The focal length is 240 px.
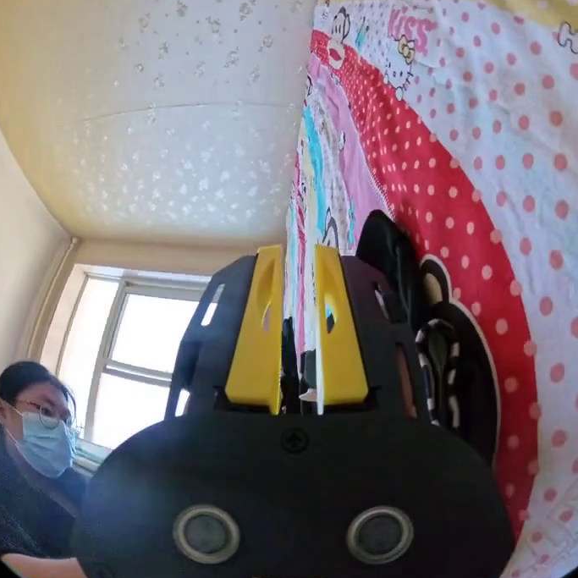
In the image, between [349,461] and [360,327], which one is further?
[360,327]

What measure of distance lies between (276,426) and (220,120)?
124.9cm

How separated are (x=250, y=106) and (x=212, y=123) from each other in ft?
0.68

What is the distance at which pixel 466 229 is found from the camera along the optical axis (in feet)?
0.35

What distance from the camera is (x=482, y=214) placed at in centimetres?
9.5

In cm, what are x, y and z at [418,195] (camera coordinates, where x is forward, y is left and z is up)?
(14.8, -9.5, 6.6)

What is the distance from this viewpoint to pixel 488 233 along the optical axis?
0.302 feet

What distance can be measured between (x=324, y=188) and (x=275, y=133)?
29.25 inches

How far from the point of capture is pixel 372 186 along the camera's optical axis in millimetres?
238

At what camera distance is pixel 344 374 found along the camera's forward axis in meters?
0.07

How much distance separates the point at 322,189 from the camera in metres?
0.53

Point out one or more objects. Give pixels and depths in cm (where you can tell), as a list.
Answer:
- shirt (393, 250): 17.0 cm
- window (133, 351)

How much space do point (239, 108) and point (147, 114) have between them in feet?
1.58

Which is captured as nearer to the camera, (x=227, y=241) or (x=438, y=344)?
(x=438, y=344)

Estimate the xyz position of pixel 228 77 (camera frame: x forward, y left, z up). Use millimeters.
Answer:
(731, 267, 887)

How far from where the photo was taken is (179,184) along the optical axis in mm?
1274

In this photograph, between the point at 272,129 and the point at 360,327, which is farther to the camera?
the point at 272,129

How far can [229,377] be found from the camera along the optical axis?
68mm
